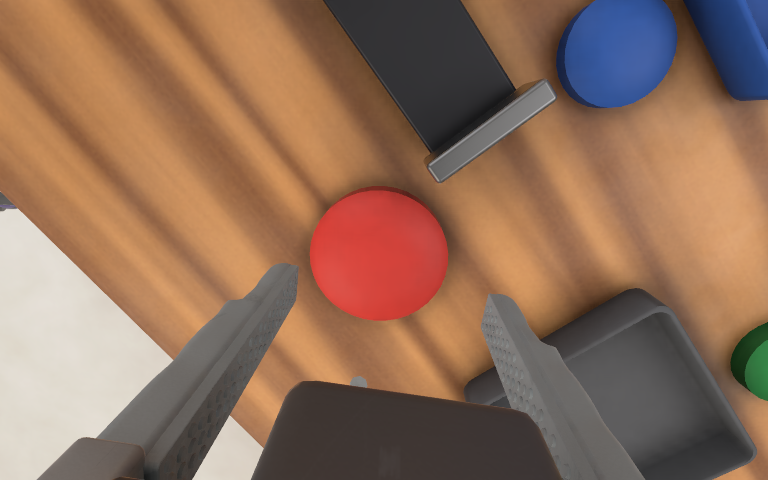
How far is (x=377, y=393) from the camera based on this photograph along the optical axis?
0.155 ft

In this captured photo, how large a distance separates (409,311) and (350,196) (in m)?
0.068

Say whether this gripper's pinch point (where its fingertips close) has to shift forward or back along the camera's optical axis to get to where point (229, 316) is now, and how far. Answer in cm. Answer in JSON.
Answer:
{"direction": "back", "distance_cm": 4.9}

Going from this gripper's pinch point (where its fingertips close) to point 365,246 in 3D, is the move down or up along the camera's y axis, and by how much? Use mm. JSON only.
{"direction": "up", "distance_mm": 21}

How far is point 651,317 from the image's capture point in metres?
0.214

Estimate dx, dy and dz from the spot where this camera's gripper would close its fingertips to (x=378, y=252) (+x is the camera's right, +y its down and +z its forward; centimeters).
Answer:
(-0.6, -1.8, 2.4)

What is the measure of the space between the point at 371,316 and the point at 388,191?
0.220ft

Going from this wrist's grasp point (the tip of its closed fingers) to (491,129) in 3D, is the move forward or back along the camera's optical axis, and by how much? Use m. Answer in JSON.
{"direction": "back", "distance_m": 0.019}

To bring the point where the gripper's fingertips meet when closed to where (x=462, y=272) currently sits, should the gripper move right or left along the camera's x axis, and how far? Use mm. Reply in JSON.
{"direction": "right", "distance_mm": 41}

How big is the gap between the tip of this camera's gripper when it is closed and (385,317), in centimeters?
4.2

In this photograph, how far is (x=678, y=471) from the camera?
0.230 meters

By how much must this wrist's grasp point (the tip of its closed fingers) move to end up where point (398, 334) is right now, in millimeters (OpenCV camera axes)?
(6, 32, 62)

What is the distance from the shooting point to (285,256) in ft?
0.711

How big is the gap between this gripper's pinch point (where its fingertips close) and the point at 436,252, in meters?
0.039

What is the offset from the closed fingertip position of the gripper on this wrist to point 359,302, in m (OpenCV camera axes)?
(-0.016, 0.008, 0.034)

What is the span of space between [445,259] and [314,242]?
0.068 m

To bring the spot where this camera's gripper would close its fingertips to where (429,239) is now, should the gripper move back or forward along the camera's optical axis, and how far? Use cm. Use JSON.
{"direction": "forward", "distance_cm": 2.4}

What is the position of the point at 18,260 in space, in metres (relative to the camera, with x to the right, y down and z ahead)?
(-1.013, 0.057, 1.070)

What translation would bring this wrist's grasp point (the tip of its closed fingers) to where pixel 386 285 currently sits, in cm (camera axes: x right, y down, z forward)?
(-0.2, -0.1, 2.9)

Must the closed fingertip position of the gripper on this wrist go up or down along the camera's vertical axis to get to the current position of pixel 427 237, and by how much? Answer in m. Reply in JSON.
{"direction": "up", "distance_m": 0.026}
